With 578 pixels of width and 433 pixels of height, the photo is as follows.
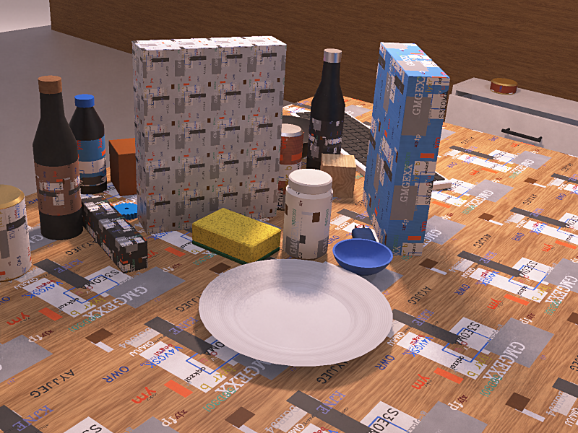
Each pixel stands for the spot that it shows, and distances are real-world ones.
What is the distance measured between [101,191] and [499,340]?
26.82 inches

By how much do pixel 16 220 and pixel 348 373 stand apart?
0.458 meters

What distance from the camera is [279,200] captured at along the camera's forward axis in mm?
1183

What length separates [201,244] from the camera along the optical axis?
1.062m

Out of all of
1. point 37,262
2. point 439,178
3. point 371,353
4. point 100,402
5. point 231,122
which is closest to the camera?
point 100,402

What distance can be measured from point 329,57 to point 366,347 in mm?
571

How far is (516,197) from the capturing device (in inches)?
51.40

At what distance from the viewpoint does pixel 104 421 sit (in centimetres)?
72.9

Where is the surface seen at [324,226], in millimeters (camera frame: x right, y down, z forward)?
(51, 15, 1031)

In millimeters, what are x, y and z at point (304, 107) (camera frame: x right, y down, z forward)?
(36, -257, 1712)

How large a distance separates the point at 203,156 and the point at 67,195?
0.659ft

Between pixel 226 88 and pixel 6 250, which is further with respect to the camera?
pixel 226 88

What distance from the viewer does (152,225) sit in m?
1.086

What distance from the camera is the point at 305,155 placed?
1374 mm

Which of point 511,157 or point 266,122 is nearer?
point 266,122

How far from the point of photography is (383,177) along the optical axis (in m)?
1.096

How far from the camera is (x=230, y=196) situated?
44.16 inches
